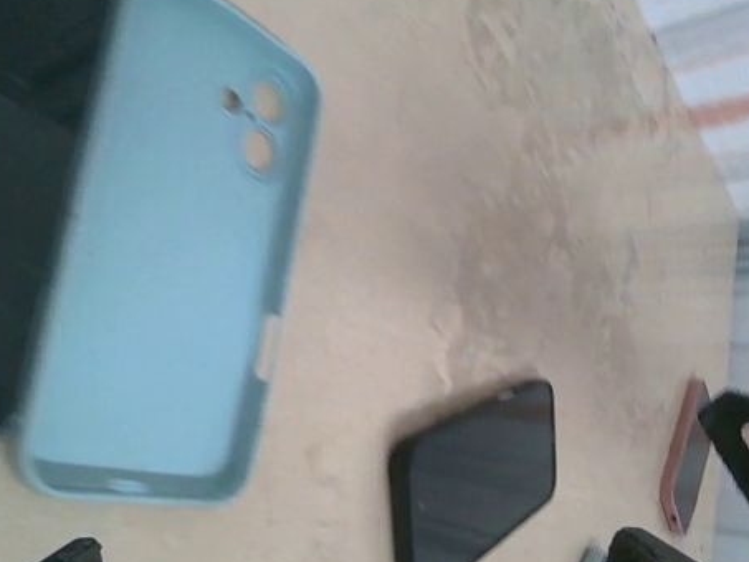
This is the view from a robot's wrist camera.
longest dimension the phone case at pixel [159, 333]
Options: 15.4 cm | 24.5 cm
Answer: 15.4 cm
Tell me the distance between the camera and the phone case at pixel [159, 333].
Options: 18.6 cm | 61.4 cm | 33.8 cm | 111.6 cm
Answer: 18.6 cm
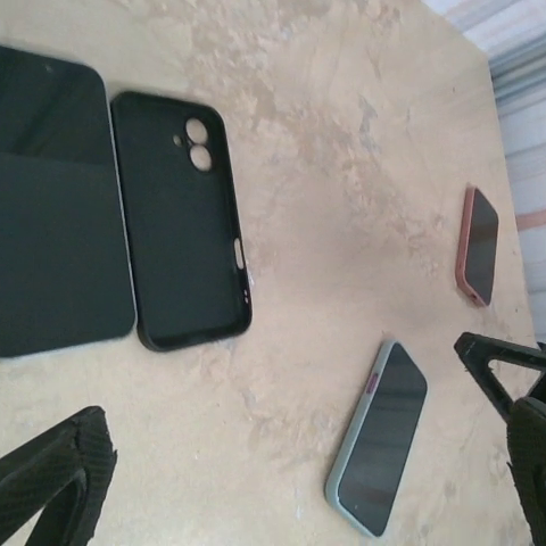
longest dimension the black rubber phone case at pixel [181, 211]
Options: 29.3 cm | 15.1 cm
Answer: 15.1 cm
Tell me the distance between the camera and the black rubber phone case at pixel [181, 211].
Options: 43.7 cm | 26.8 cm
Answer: 26.8 cm
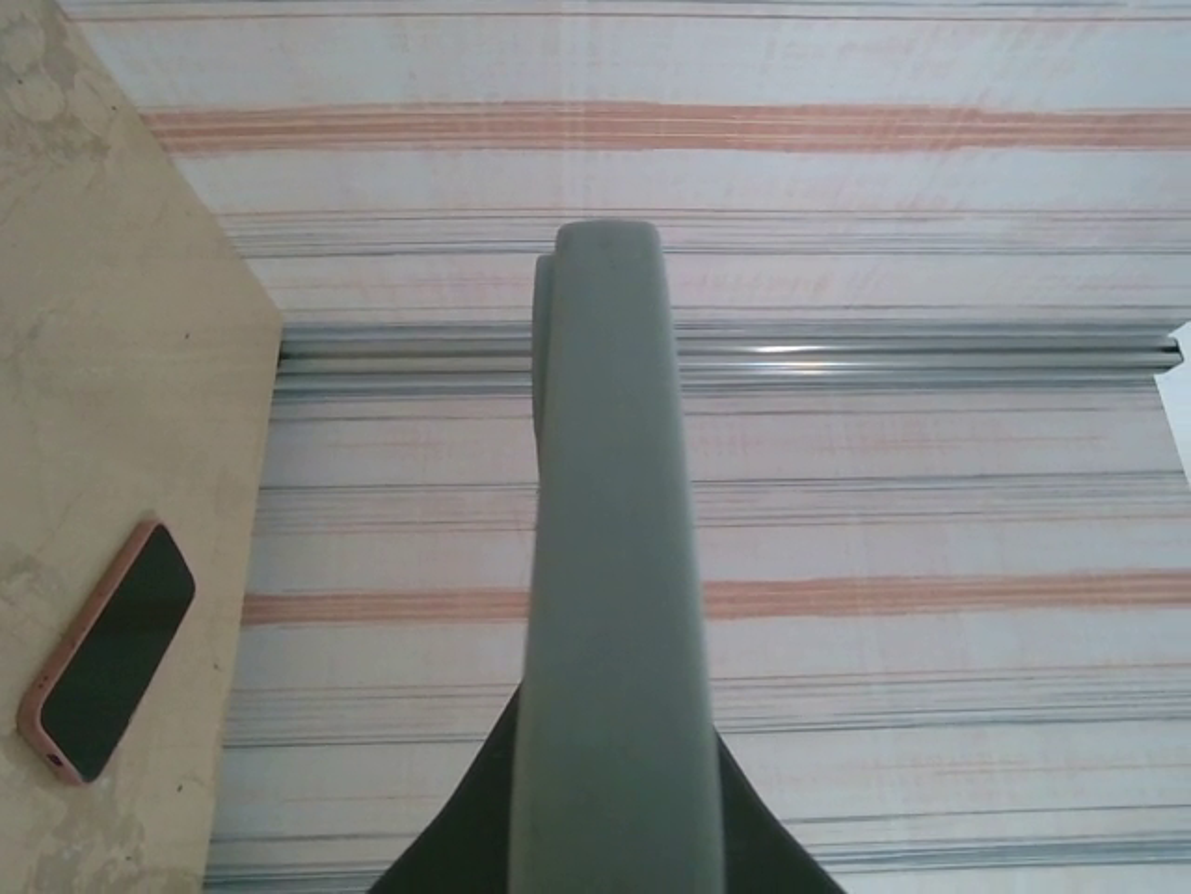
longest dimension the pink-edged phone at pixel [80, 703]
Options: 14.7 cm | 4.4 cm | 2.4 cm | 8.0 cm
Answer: 14.7 cm
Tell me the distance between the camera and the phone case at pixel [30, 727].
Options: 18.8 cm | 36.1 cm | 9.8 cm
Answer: 36.1 cm
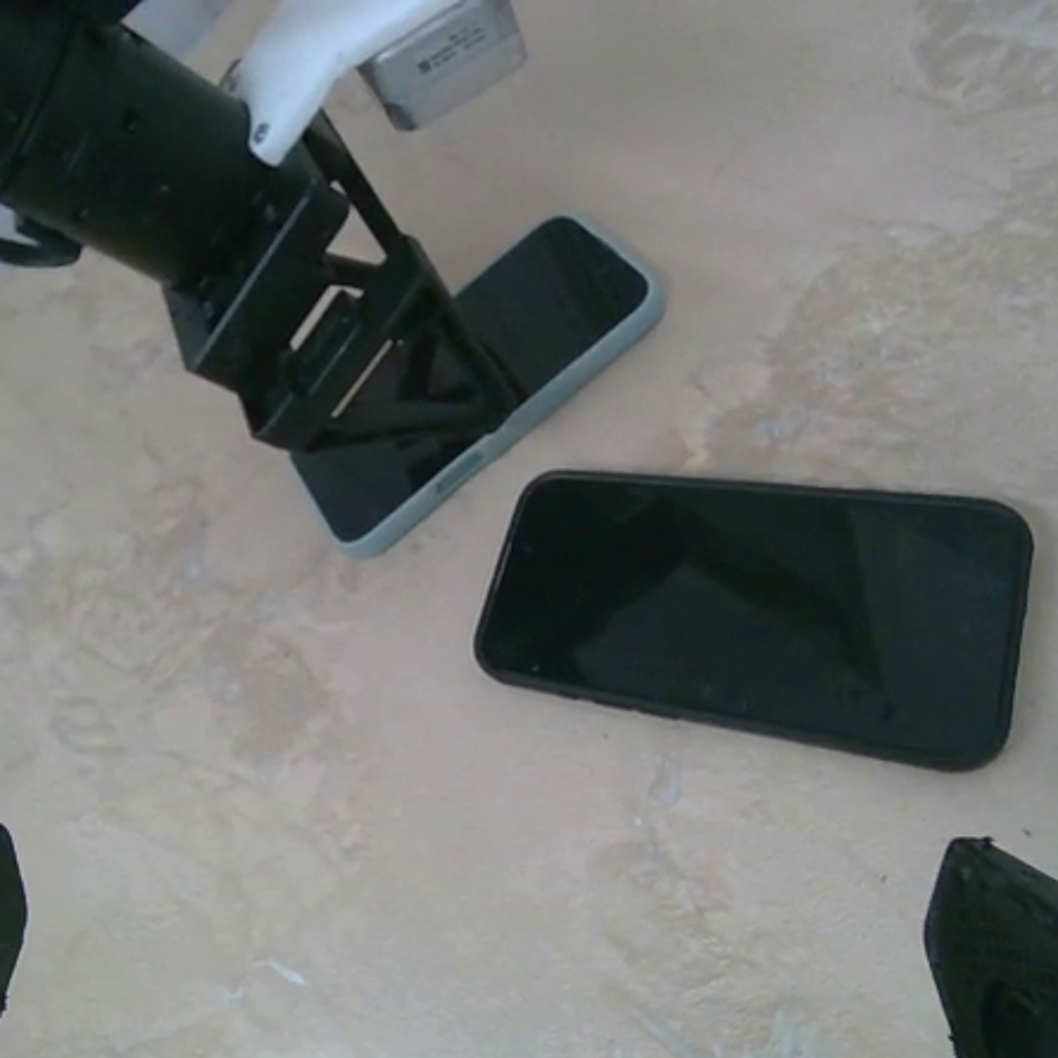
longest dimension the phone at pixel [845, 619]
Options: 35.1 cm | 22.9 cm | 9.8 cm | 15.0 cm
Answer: 15.0 cm
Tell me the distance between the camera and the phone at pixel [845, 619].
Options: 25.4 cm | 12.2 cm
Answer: 25.4 cm
